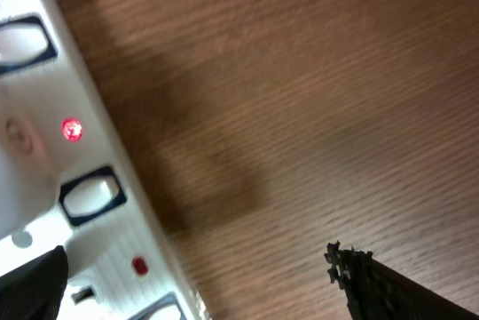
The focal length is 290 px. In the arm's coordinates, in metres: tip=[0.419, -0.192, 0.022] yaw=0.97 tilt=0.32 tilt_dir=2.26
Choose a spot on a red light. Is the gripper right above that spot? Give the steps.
Red light: at (72, 128)
Spot straight below the gripper: (200, 230)
Offset right in the image ≈ -0.044 m
Offset up in the image ≈ 0.045 m
Image right, in the arm's axes = (cos(yaw), sin(yaw)) = (cos(0.97), sin(0.97)) = (0.565, 0.825)
Image up, in the arm's axes = (-sin(yaw), cos(yaw)) = (-0.825, 0.565)
Move = offset right × image right + offset up × image up = -0.044 × (0.565, 0.825) + 0.045 × (-0.825, 0.565) = (-0.062, -0.011) m
New position = tip + move = (0.419, -0.192) + (-0.062, -0.011) = (0.357, -0.203) m
Length of the move = √((-0.062)² + (-0.011)²) = 0.063 m
Lined up (within 0.02 m)? 0.063 ≥ 0.02, so no
